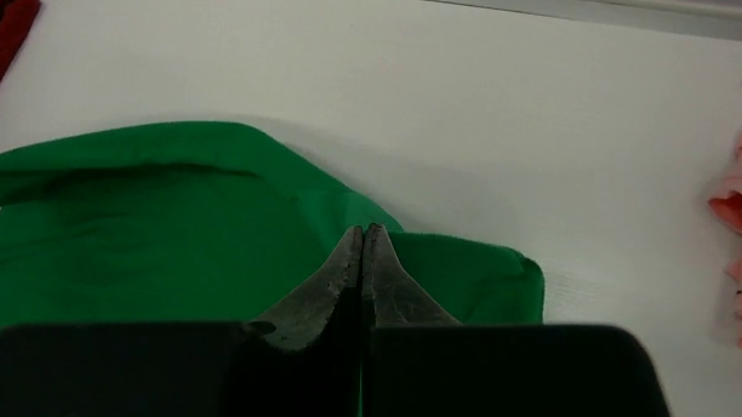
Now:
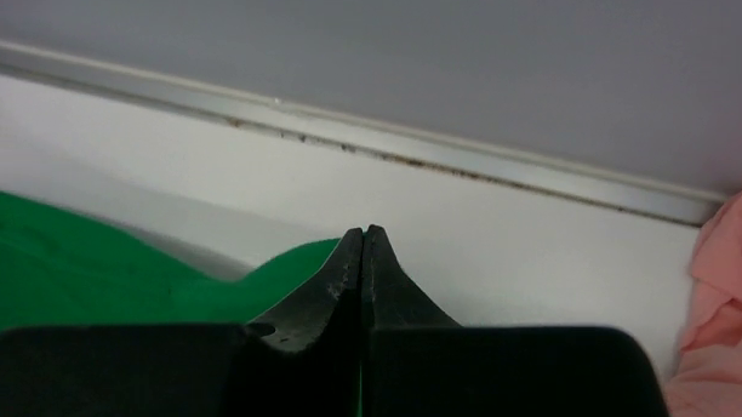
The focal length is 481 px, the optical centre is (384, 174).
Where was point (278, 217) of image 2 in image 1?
[340, 63]
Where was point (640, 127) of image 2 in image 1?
out of view
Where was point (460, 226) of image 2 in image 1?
[518, 58]
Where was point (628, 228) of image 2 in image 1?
[685, 49]
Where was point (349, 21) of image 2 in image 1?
out of view
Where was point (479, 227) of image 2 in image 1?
[537, 57]
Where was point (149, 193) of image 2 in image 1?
[214, 53]
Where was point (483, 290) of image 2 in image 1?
[543, 113]
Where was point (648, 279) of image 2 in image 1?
[705, 93]
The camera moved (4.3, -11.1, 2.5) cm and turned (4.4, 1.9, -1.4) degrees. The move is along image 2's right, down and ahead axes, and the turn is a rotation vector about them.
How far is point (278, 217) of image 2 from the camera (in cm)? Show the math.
Match in image 1: (340, 63)
Lens distortion: small
Without the rotation = (340, 63) rotated by (-4.4, -1.9, 1.4) degrees = (327, 100)
Parallax in y = 100 − 217 = -117 px
Pixels from centre = 100 − 174 = -74 px
Depth = (focal length × move down − pixels from centre × move ahead) / parallax = (481 × (-11.1) − (-74) × 2.5) / (-117) = (-5339.1 − (-185)) / (-117) = -5154.1 / (-117) = 44.1 cm
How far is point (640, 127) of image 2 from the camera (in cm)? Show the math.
Match in image 1: out of view, so can't triangulate
Depth ≈ 33.0 cm
